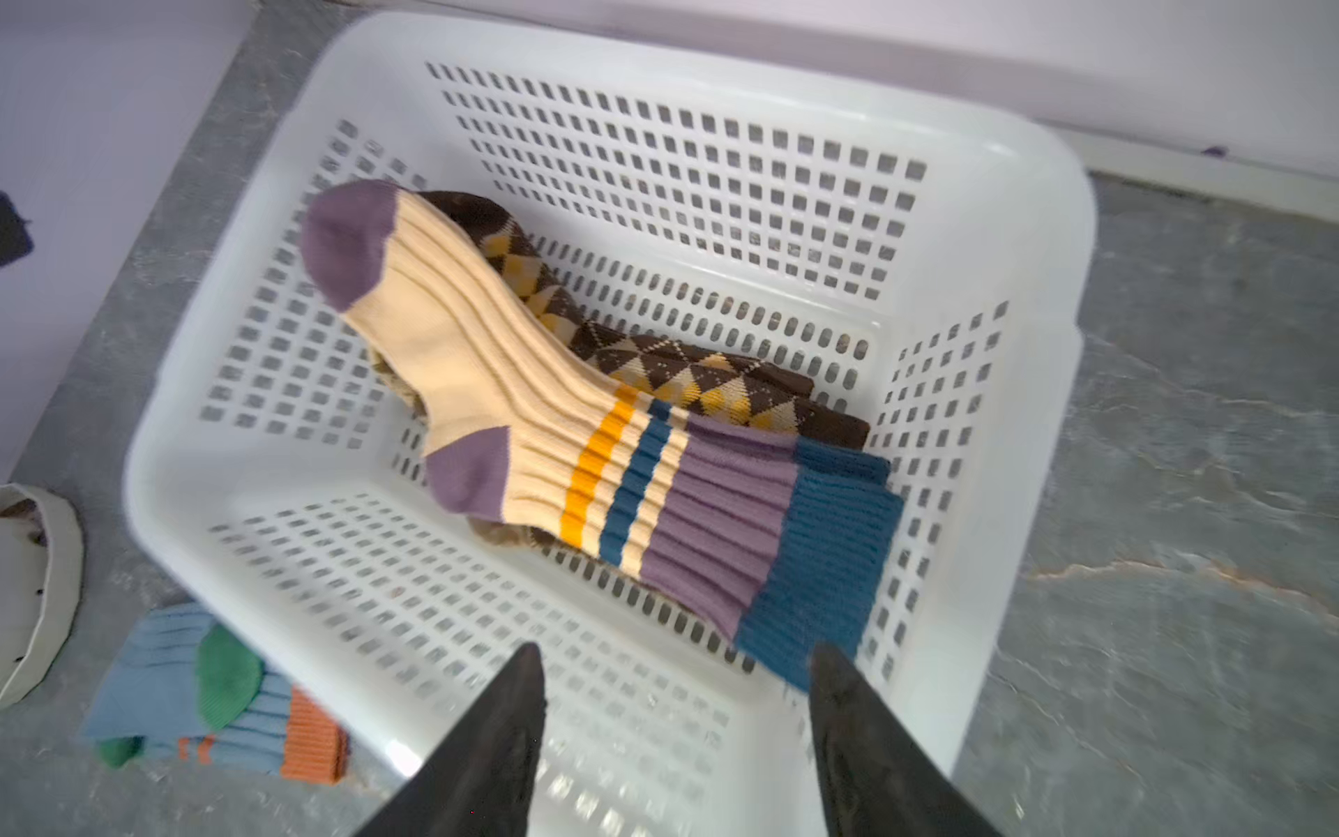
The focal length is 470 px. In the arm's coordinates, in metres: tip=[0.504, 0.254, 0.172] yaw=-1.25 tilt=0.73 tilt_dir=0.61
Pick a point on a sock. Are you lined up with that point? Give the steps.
Sock: at (560, 451)
Spot straight below the gripper: (734, 600)
Gap right in the picture ≈ -0.084 m
Gap up in the picture ≈ 0.059 m
Picture right, in the arm's axes = (cos(yaw), sin(yaw)) = (cos(-1.25), sin(-1.25)) = (0.315, -0.949)
Picture up, in the arm's axes = (-sin(yaw), cos(yaw)) = (0.949, 0.315)
Move = gap right · picture right + gap up · picture up = -0.084 · (0.315, -0.949) + 0.059 · (0.949, 0.315) = (0.030, 0.098) m
New position = tip + move = (0.504, 0.254) + (0.030, 0.098) = (0.534, 0.352) m
Length of the move = √(0.030² + 0.098²) = 0.102 m
Lined up (within 0.02 m)? 0.102 ≥ 0.02, so no
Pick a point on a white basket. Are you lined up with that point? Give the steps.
White basket: at (853, 231)
Spot straight below the gripper: (734, 600)
Gap right in the picture ≈ 0.054 m
Gap up in the picture ≈ 0.140 m
Picture right, in the arm's axes = (cos(yaw), sin(yaw)) = (cos(-1.25), sin(-1.25)) = (0.315, -0.949)
Picture up, in the arm's axes = (-sin(yaw), cos(yaw)) = (0.949, 0.315)
Move = gap right · picture right + gap up · picture up = 0.054 · (0.315, -0.949) + 0.140 · (0.949, 0.315) = (0.150, -0.007) m
New position = tip + move = (0.504, 0.254) + (0.150, -0.007) = (0.654, 0.247) m
Length of the move = √(0.150² + (-0.007)²) = 0.150 m
Lined up (within 0.02 m)? 0.150 ≥ 0.02, so no
